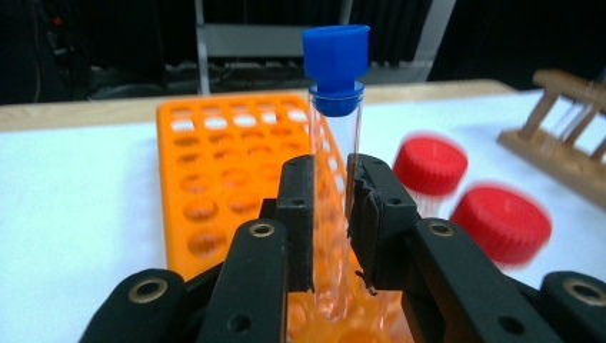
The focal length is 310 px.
Can I get the width of the blue cap seen at (336,67)? (in centimeters) Number only.

1.3

Give me a length estimate for the blue cap seen at (336,67). (in centimeters) Number only.

1.8

Find the distance between the blue cap seen at (336,67) and the orange rack seen at (215,165). (in centimeters) Number only.

14.5

Of the orange rack seen at (215,165) and the blue cap seen at (336,67), which has the smaller depth?

blue cap

